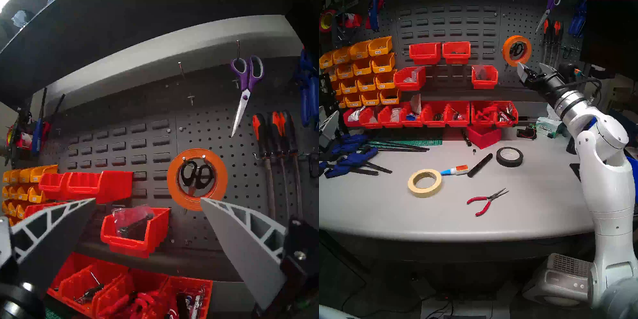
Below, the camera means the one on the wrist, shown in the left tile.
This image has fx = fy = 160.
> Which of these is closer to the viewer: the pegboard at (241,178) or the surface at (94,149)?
The pegboard at (241,178) is nearer the lens.
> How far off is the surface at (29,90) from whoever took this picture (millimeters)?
About 729mm.
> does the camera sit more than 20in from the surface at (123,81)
Yep.
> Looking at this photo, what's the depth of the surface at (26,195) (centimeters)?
I'd estimate 53.4cm.
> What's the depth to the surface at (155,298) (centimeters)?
The depth is 26.1cm.
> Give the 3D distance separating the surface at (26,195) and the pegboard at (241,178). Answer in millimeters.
Close to 746mm.
